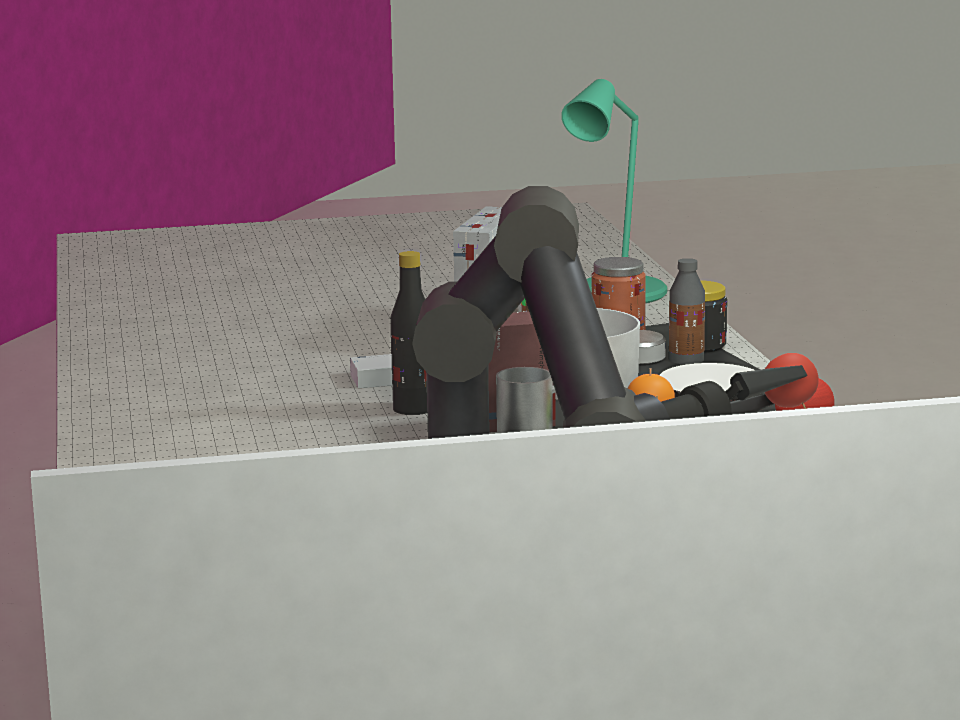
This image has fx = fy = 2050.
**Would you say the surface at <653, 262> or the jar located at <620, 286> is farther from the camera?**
The surface at <653, 262>

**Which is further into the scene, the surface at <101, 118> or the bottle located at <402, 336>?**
The surface at <101, 118>

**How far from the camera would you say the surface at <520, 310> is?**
11ft

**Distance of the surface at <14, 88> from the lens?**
19ft

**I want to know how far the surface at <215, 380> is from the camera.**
10ft

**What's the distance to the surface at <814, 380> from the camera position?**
9ft

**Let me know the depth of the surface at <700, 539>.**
8ft

